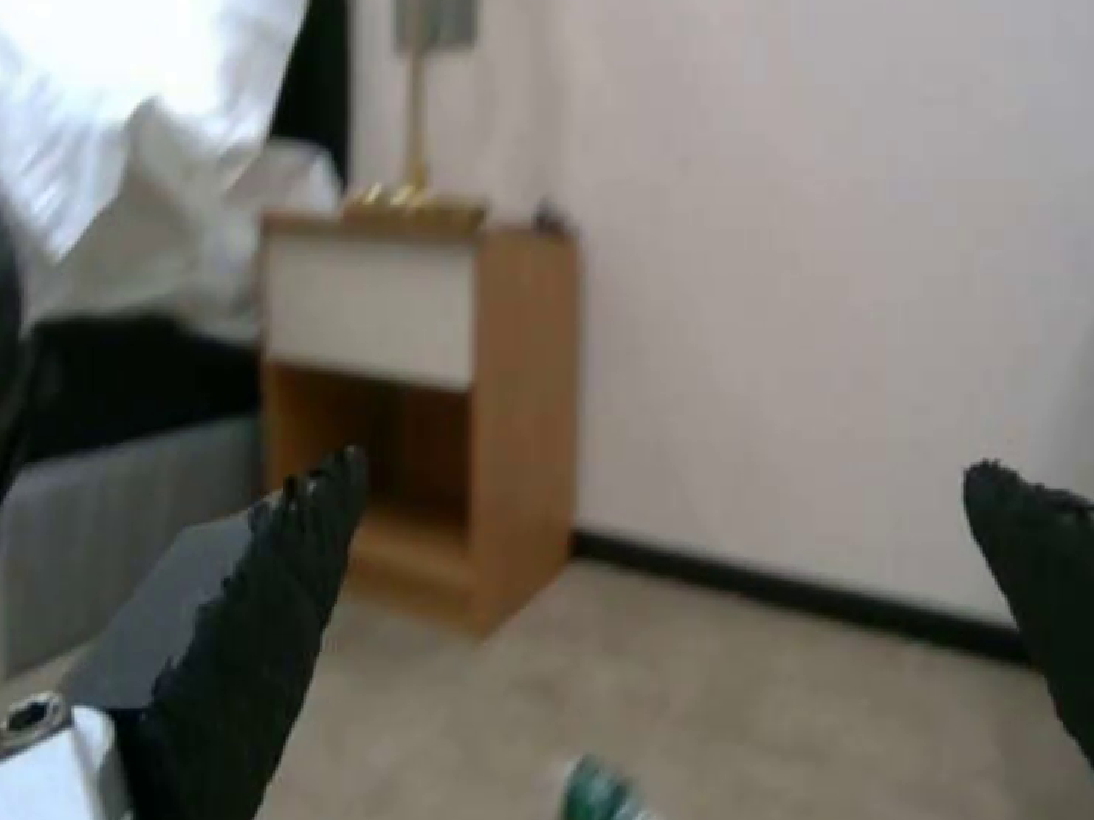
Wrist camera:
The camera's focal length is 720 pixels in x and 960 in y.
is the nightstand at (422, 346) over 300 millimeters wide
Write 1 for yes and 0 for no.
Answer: 1
